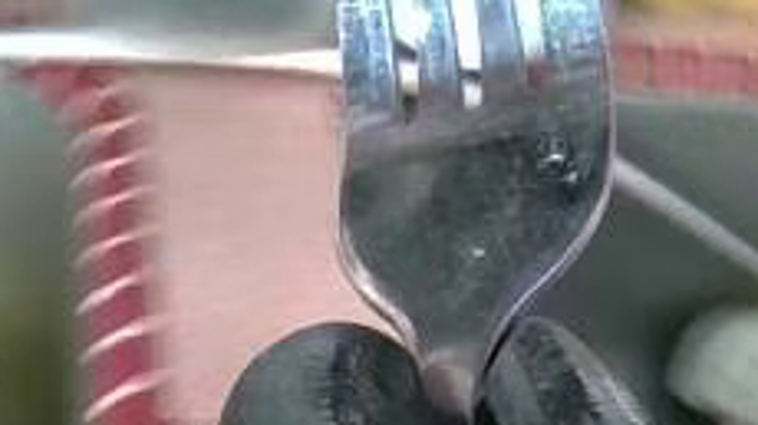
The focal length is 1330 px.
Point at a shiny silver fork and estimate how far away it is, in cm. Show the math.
Pixel: (476, 176)
Edges: (340, 44), (604, 35)
Span in the image = √((604 − 340)² + (44 − 35)²) = 264 px
Physical span ≈ 2.4 cm
Depth = focal length × physical span ÷ span in the image = 1330 × 2.4 ÷ 264 = 12.1 cm
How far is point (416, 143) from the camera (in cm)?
11.6
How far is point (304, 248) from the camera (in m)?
0.364
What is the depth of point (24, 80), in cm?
42.8
